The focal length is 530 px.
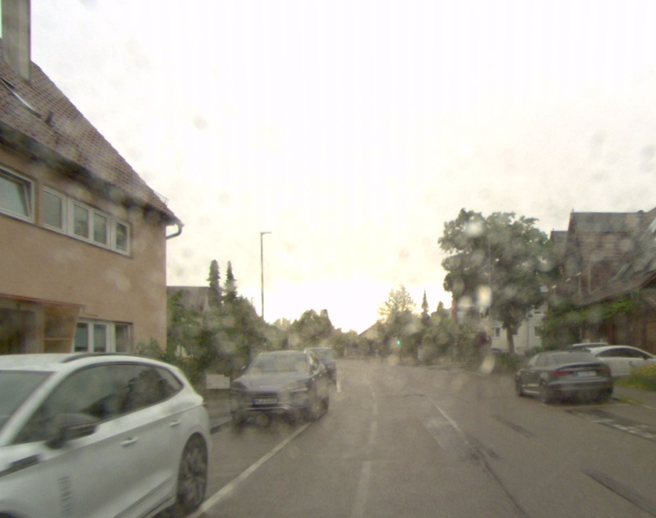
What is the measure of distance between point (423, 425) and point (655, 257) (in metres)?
18.7

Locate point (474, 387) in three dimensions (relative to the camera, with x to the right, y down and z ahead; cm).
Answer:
(622, 535, 2121)

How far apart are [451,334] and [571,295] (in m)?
25.1

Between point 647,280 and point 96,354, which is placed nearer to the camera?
point 96,354

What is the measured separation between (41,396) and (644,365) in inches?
799

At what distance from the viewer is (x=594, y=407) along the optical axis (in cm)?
1265

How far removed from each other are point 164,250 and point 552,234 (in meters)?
30.0

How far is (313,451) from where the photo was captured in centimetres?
872

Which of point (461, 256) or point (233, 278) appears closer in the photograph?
point (461, 256)

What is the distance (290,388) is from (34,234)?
6108 mm

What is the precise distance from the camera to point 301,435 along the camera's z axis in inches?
418

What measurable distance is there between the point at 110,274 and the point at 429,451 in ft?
32.3

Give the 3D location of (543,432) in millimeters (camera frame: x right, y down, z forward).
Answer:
(4240, 3354, 9521)

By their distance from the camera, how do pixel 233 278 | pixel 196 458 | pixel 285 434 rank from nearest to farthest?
pixel 196 458
pixel 285 434
pixel 233 278

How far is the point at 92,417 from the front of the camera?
4304 mm

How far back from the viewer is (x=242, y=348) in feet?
70.7

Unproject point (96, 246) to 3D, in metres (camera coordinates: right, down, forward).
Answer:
(-5.58, -0.17, 14.38)

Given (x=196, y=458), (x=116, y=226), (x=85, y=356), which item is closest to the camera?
(x=196, y=458)

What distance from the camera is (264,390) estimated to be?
1148 cm

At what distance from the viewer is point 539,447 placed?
8.15 m

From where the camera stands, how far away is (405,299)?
7486 cm

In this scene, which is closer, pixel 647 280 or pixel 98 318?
pixel 98 318

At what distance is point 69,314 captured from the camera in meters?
11.8
